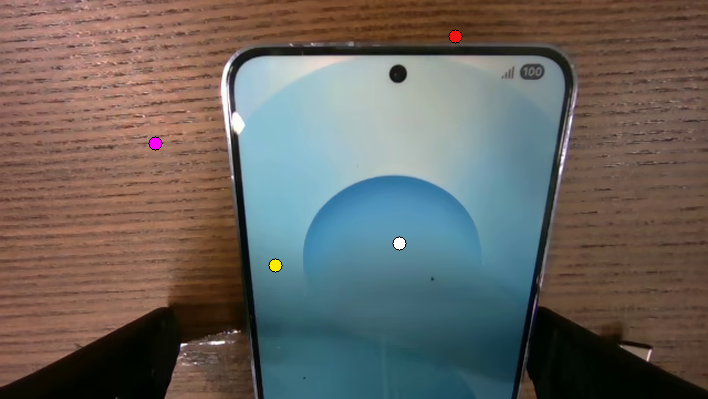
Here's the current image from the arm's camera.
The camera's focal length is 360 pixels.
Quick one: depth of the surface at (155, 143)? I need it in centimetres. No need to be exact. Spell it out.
Eight centimetres.
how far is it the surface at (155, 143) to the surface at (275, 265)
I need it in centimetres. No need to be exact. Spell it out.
Four centimetres.
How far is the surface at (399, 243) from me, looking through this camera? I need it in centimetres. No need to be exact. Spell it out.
Eight centimetres.
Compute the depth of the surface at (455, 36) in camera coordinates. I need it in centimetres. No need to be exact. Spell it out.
Eight centimetres.
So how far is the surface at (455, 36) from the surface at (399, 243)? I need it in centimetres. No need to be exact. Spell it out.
Five centimetres.
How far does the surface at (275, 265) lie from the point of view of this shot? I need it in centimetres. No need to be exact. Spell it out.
Nine centimetres.
